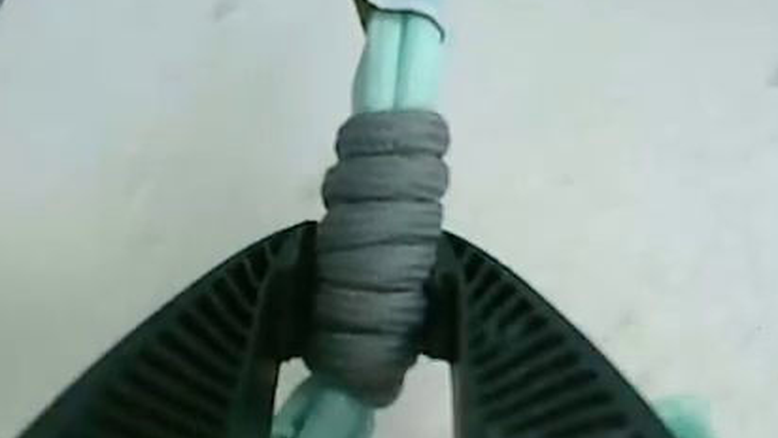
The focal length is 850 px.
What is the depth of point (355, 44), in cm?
42.1
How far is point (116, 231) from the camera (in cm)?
37.6
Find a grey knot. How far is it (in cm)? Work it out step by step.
Position in the image: (388, 180)
Edges: (358, 397), (394, 110)
Size in the image = sqrt((394 - 358)^2 + (397 - 110)^2) = 289 px
True size ≈ 4.4 cm
Distance from the camera = focal length * true size / size in the image = 850 * 4.4 / 289 = 12.9 cm
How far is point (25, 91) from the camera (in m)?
0.42
